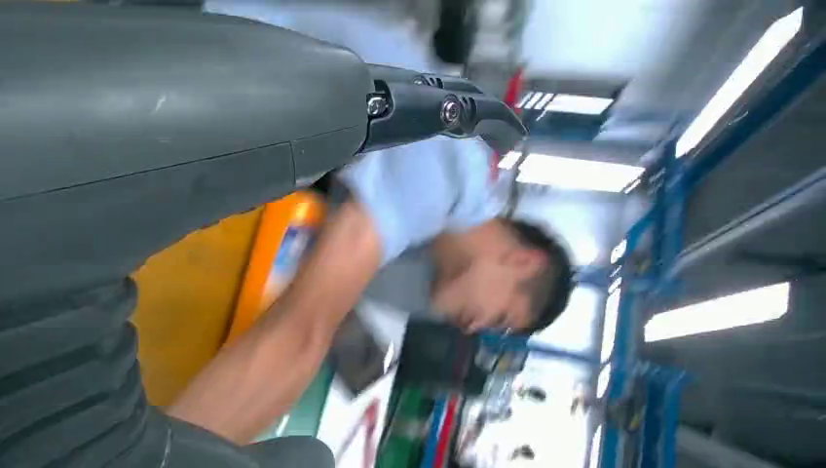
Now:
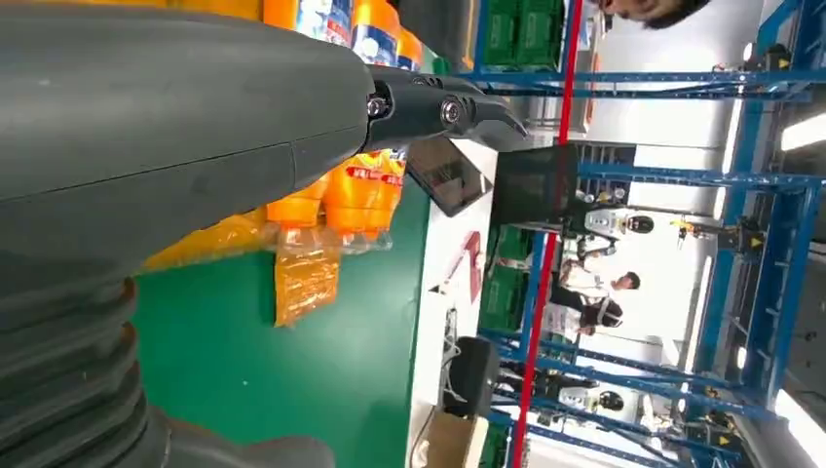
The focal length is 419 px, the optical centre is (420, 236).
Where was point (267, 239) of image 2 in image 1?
hidden
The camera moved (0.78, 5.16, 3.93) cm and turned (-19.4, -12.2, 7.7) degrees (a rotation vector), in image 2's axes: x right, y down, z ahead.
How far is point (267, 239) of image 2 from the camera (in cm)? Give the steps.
Same point in image 1: hidden, so can't triangulate
Depth ~ 44.3 cm
